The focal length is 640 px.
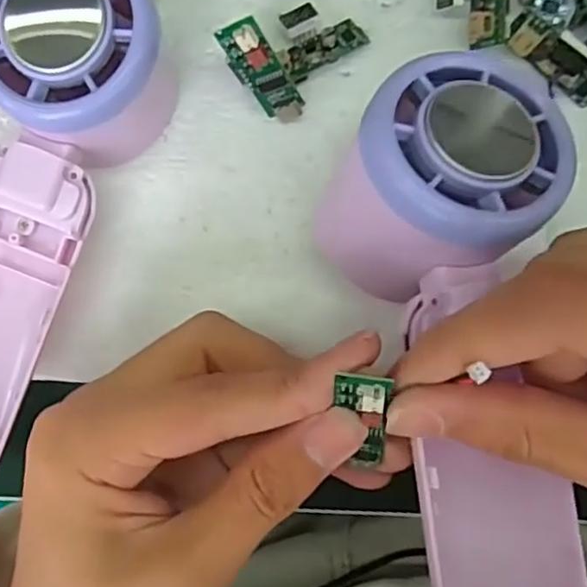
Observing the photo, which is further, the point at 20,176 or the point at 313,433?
the point at 20,176

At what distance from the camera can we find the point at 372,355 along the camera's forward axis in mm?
170

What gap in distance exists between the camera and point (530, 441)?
0.520ft

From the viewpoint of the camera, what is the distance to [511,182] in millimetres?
175

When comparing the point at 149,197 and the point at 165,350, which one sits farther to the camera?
the point at 149,197

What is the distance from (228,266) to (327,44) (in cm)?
8.5

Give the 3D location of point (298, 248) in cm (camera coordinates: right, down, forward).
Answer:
(0.1, -1.6, 23.2)

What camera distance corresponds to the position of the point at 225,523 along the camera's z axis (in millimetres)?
167

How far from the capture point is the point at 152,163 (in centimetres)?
23.0

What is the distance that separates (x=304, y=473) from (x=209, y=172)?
11.5 cm

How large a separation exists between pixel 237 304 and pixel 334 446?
0.247 feet

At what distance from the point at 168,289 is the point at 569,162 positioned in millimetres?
131

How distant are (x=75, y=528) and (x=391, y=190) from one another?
0.121 meters

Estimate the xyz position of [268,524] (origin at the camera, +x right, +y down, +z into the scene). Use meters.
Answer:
(-0.007, 0.062, 0.170)

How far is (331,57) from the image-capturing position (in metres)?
0.232

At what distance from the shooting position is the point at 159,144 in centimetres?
23.1

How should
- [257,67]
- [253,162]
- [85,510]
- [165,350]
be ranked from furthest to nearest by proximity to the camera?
[253,162] > [257,67] > [165,350] > [85,510]

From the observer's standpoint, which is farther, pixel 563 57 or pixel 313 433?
pixel 563 57

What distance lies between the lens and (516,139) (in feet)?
0.586

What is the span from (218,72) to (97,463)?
0.479 feet

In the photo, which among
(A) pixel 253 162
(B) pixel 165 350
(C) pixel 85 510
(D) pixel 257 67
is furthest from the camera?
(A) pixel 253 162

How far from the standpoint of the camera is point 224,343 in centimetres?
19.1

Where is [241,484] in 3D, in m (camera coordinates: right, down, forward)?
(-0.015, 0.051, 0.171)
